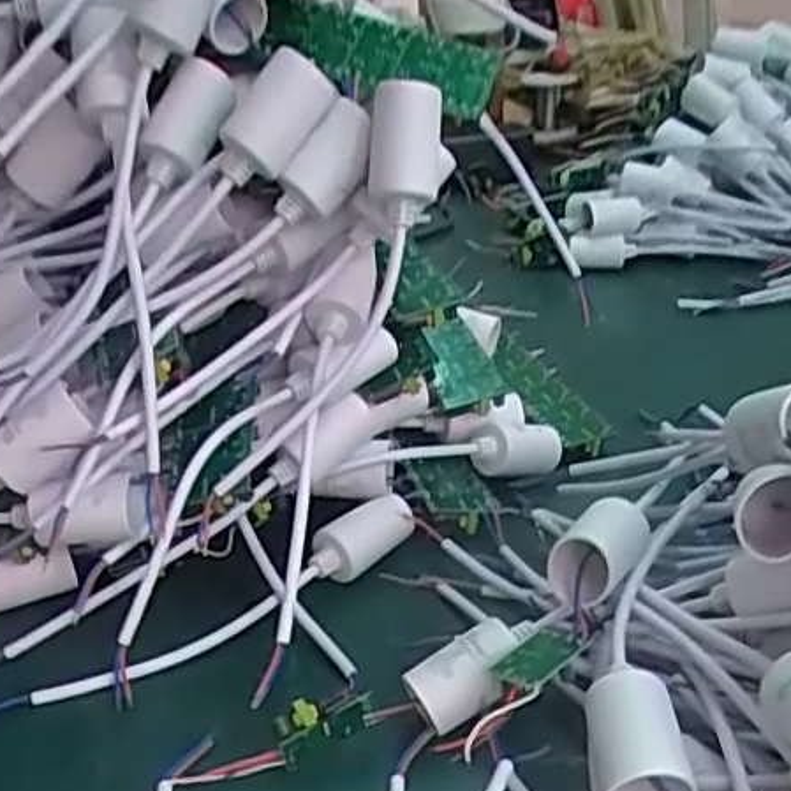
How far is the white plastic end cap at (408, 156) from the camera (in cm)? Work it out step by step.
Opposite edges: (398, 79), (391, 231)
Real size ≈ 6.0 cm
Size in pixels = √((398 - 391)² + (231 - 79)²) = 152 px
Focal length ≈ 1030 px
Depth = focal length · real size / size in pixels = 1030 · 6.0 / 152 = 40.7 cm
